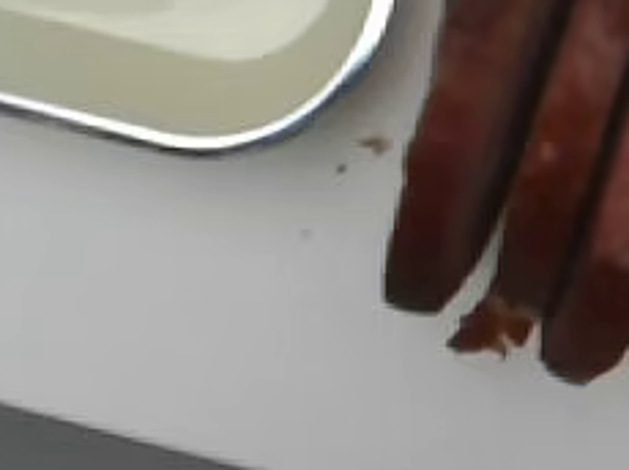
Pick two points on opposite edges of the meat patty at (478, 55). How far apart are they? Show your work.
Real size ≈ 1.2 cm
Edge pixels: (438, 43), (540, 74)
Apparent size = √((540 − 438)² + (74 − 43)²) = 107 px
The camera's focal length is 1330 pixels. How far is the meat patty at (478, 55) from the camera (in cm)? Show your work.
Depth = focal length × real size ÷ apparent size = 1330 × 1.2 ÷ 107 = 14.9 cm
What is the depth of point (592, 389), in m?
0.231
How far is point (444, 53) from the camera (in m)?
0.146
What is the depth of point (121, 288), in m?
0.236
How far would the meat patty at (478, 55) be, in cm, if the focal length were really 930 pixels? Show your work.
Depth = focal length × real size ÷ apparent size = 930 × 1.2 ÷ 107 = 10.4 cm
